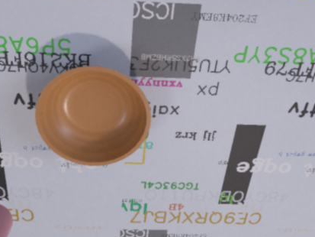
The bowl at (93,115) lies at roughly 0.255 meters from the camera.
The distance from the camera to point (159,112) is 0.264 meters.
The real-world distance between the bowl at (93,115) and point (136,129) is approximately 0.033 meters.
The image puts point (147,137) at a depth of 0.275 meters.
